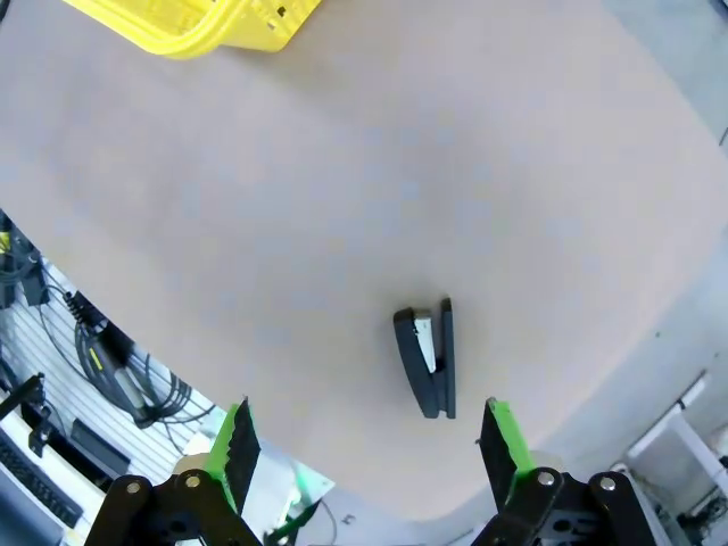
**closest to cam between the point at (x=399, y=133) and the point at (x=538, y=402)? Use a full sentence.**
The nearer to the camera, of the point at (x=399, y=133) and the point at (x=538, y=402), is the point at (x=399, y=133).

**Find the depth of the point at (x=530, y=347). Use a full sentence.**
Looking through the camera, the point at (x=530, y=347) is about 40 centimeters away.

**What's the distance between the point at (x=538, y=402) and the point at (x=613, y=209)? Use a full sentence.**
The real-world distance between the point at (x=538, y=402) and the point at (x=613, y=209) is approximately 22 centimeters.

